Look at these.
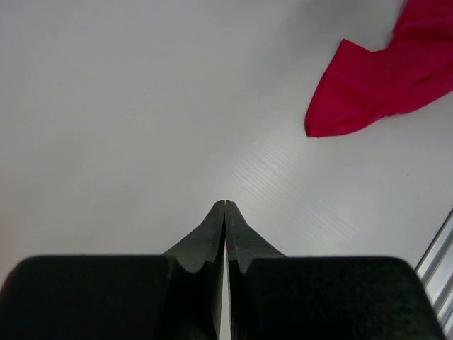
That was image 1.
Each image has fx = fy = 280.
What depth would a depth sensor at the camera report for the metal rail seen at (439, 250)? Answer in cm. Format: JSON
{"estimate_cm": 36.0}
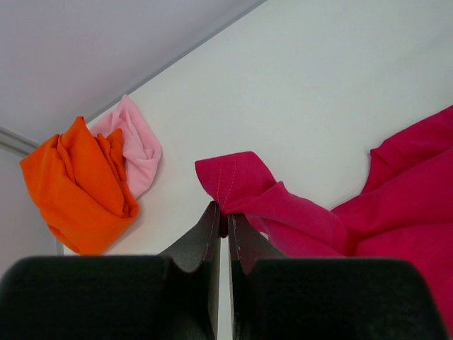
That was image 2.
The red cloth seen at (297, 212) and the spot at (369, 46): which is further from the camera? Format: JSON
{"estimate": "spot at (369, 46)"}
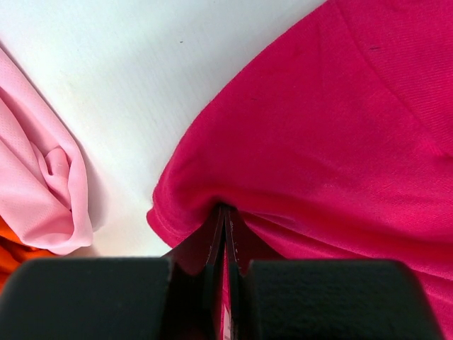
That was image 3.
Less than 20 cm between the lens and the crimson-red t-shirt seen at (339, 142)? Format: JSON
{"estimate": true}
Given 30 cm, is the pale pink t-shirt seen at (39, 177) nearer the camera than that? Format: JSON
{"estimate": true}
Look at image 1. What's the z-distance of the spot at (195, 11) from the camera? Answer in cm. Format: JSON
{"estimate_cm": 39.5}
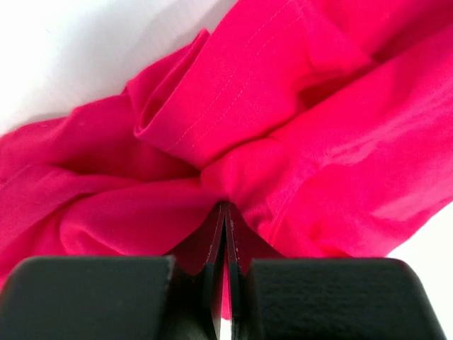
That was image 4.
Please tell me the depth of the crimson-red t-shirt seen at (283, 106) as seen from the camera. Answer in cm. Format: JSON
{"estimate_cm": 13.0}
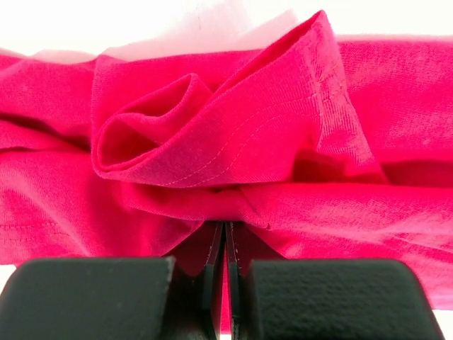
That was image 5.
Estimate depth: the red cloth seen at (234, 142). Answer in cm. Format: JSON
{"estimate_cm": 10.2}
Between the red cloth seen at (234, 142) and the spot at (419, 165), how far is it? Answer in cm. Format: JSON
{"estimate_cm": 8.2}
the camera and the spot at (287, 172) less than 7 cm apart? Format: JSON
{"estimate": false}
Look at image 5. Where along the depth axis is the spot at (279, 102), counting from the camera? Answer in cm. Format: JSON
{"estimate_cm": 9.7}
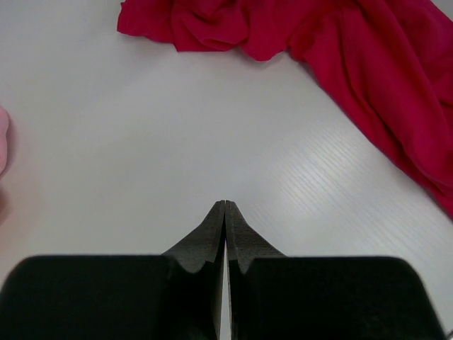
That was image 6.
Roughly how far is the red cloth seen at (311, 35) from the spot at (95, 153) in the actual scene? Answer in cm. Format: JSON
{"estimate_cm": 29.4}
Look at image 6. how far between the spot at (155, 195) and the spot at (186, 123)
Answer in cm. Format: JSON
{"estimate_cm": 9.4}
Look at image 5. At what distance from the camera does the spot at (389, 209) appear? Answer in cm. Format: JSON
{"estimate_cm": 11.0}
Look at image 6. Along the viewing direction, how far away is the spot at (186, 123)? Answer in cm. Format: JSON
{"estimate_cm": 33.6}
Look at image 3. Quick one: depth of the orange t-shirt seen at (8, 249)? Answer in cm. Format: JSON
{"estimate_cm": 18.8}
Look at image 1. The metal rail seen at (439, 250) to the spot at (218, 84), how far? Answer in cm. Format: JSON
{"estimate_cm": 36.6}
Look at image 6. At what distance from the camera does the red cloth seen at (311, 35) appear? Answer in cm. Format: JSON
{"estimate_cm": 31.0}
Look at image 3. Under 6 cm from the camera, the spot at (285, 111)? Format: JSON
{"estimate": false}
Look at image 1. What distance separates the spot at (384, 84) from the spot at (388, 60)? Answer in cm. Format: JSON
{"estimate_cm": 4.1}
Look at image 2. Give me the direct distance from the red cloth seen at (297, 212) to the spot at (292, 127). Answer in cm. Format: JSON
{"estimate_cm": 26.1}
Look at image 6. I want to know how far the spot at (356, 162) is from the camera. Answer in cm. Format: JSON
{"estimate_cm": 30.1}
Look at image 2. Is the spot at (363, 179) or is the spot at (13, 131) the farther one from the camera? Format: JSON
{"estimate": "spot at (13, 131)"}
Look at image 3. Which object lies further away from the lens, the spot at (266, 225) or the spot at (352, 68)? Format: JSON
{"estimate": "spot at (266, 225)"}
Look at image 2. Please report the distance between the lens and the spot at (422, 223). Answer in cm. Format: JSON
{"estimate_cm": 28.8}
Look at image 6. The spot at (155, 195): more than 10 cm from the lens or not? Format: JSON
{"estimate": true}
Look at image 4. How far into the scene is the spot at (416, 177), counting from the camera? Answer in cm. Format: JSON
{"estimate_cm": 14.5}
